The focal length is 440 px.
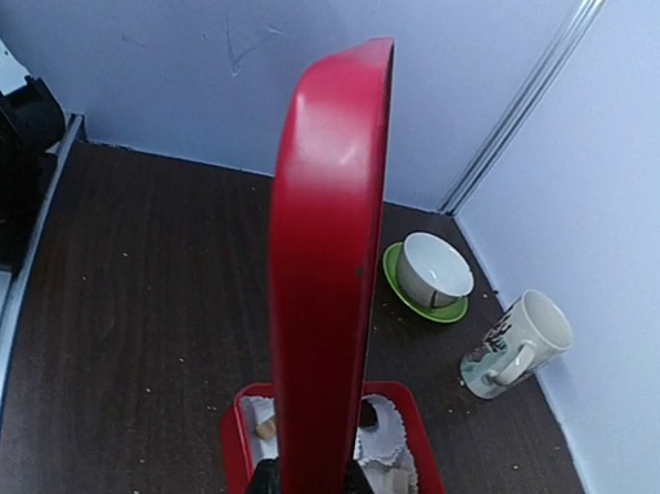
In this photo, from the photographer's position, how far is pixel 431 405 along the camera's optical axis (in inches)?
19.68

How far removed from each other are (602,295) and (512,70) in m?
0.42

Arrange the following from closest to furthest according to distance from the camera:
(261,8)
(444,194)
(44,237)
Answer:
(44,237)
(261,8)
(444,194)

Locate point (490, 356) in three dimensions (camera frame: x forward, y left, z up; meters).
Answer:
(0.514, -0.203, -0.138)

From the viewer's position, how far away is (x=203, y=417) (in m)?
0.37

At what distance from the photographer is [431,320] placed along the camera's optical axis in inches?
24.06

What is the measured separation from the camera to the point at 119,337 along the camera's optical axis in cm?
38.3

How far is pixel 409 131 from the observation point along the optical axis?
0.76 meters

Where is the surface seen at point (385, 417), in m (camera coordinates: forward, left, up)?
(0.435, -0.060, -0.179)

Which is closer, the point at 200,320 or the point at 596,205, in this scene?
the point at 200,320

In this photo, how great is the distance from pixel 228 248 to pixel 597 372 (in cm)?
56.9

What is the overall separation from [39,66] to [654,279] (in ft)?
3.08

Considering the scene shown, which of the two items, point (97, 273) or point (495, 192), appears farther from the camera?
point (495, 192)

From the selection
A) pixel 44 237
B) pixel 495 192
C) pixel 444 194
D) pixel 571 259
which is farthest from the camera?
pixel 444 194

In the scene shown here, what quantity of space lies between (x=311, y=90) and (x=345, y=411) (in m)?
0.05

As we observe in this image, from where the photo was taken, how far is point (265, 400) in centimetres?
38.3

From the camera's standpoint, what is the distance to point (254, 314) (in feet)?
1.57

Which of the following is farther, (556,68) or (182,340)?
(556,68)

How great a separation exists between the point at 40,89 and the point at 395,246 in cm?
52.3

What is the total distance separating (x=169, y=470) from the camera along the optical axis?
32.0cm

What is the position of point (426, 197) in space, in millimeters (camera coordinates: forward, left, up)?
(891, -201, 102)

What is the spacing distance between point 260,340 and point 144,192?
25.2cm

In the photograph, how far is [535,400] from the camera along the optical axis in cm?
59.1
